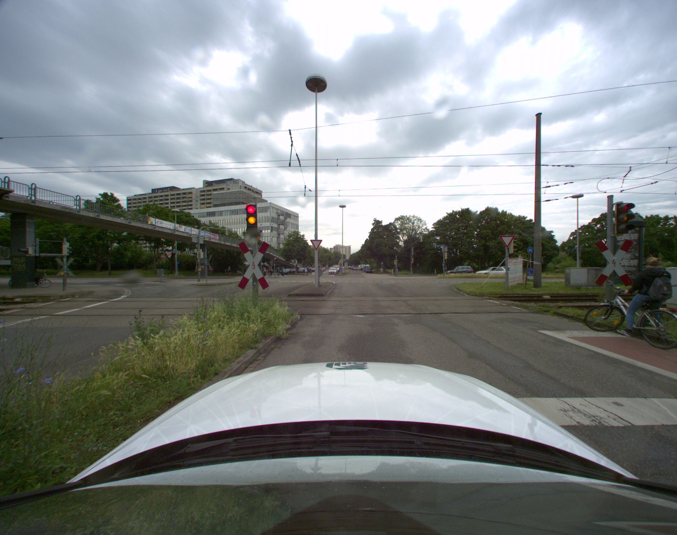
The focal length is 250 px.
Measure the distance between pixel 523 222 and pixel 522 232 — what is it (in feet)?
26.5

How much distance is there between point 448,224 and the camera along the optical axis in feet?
184

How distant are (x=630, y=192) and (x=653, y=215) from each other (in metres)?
66.3

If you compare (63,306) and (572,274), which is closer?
(63,306)

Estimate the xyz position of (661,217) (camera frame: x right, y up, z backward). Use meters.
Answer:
(65.33, 9.90, -52.02)

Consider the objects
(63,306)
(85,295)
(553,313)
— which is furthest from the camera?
(85,295)

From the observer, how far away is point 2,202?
15901 mm

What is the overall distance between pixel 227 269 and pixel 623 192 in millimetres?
64516

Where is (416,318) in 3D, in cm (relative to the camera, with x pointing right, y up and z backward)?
(219, -153, -756)

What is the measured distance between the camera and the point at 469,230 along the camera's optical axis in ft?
167

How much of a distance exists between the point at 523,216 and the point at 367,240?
35249mm

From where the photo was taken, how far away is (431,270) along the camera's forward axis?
58.8 m

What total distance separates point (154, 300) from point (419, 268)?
56.5m

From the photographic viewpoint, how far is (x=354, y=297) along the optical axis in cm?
1288

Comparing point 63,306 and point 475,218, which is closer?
point 63,306

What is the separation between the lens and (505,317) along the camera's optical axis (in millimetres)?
7453

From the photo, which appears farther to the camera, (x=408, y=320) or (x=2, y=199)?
(x=2, y=199)

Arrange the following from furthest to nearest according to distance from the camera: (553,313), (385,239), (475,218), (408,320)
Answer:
(385,239) > (475,218) > (553,313) > (408,320)

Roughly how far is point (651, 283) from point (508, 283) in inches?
442

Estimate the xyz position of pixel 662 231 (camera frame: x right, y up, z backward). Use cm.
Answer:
(5908, 640, -4690)

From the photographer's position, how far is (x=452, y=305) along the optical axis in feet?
33.0

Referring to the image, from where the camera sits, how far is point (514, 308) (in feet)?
30.3

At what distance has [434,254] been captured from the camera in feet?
206
